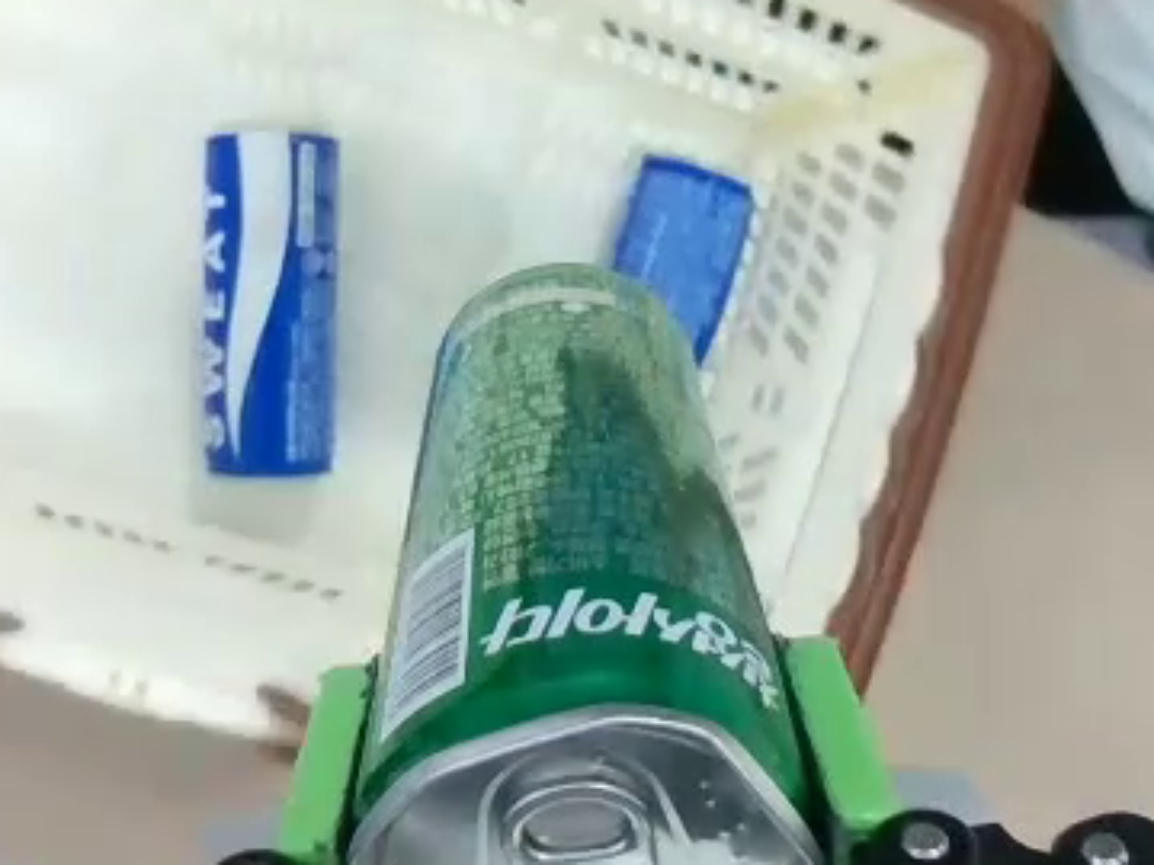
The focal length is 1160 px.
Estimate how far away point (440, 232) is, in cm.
48.2
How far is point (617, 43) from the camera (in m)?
0.443
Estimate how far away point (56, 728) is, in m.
0.475
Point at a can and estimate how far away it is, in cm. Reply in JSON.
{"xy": [274, 181], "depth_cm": 41.7}
